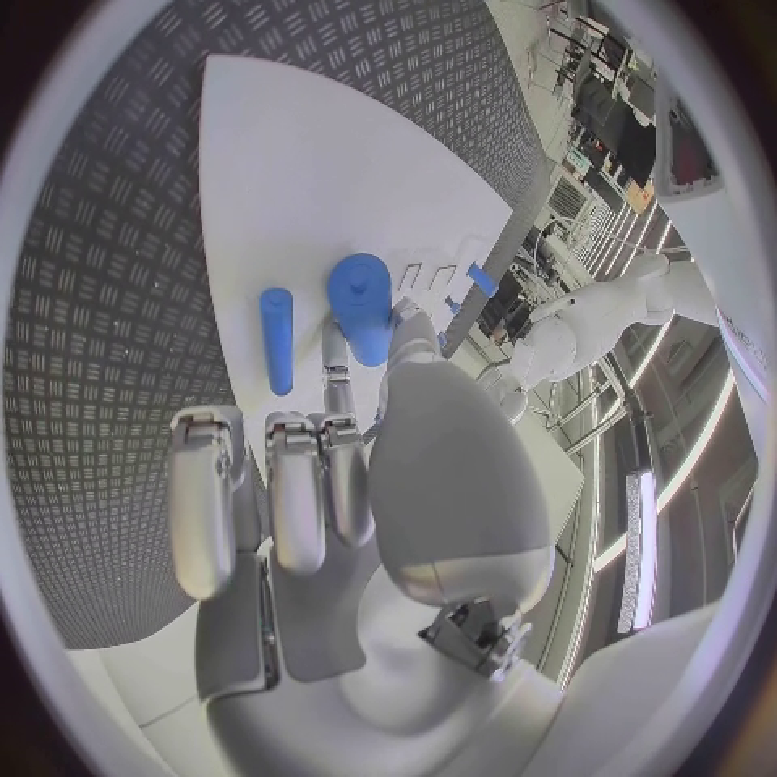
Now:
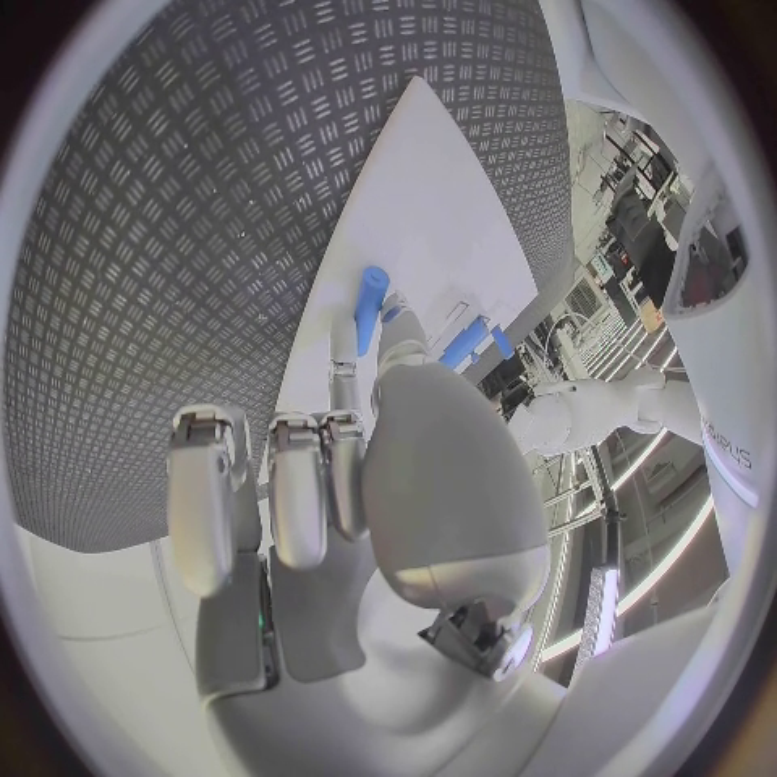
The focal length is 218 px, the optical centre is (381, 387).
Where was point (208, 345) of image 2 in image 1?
[159, 444]
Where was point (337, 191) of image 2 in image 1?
[193, 248]
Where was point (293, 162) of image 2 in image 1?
[134, 260]
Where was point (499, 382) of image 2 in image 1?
[499, 309]
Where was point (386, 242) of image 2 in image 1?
[279, 256]
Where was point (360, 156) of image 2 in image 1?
[196, 195]
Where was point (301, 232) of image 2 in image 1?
[181, 309]
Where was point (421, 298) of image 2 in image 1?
hidden
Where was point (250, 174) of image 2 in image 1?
[104, 302]
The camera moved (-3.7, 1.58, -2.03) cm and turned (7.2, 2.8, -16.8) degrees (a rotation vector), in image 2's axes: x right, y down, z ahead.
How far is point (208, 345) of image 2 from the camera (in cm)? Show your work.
In image 1: (159, 444)
Lens distortion: too large to triangulate
Estimated depth ≈ 9.4 cm
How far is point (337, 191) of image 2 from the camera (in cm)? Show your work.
In image 1: (193, 248)
Lens distortion: too large to triangulate
Estimated depth ≈ 7.7 cm
